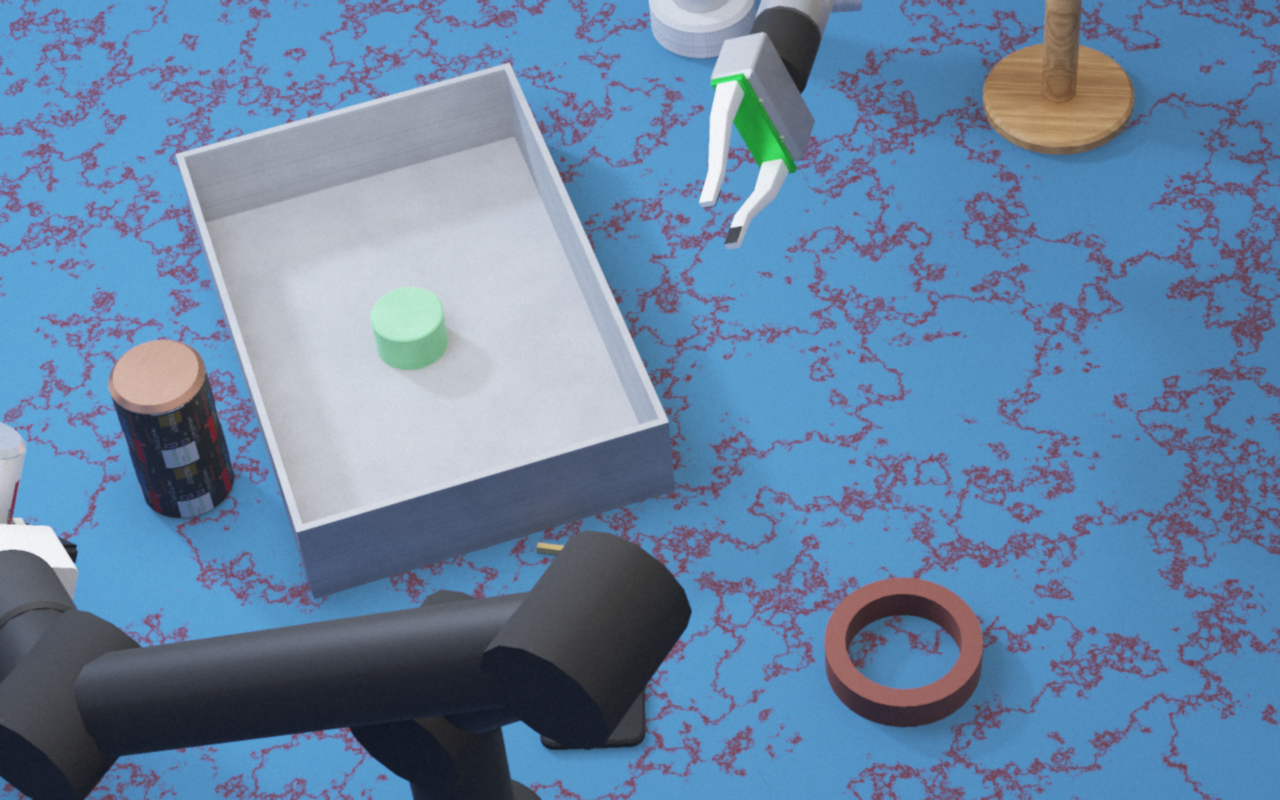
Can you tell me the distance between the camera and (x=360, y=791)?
188.3cm

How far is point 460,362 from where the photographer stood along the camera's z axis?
2.112m

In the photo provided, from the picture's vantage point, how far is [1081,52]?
2262mm

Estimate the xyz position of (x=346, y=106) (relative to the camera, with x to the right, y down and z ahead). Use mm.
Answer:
(-231, -231, 2298)

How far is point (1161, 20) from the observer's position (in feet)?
7.543

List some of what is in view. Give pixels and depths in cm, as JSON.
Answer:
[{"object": "cylinder", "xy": [409, 328], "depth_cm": 209.2}]

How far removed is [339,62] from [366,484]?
0.440 m

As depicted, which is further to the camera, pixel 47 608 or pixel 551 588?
pixel 47 608

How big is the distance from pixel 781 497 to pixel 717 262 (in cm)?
22.8

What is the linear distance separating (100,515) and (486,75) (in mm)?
447

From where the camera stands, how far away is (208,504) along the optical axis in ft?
6.665

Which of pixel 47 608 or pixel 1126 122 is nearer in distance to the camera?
pixel 47 608

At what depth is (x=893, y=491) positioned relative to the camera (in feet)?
6.603

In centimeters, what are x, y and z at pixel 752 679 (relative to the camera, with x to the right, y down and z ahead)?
(7.4, 18.4, 191.9)

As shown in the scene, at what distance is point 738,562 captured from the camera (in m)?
1.982

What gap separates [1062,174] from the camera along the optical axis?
86.52 inches

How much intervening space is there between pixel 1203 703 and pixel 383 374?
63.2 cm

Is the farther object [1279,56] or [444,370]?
[1279,56]
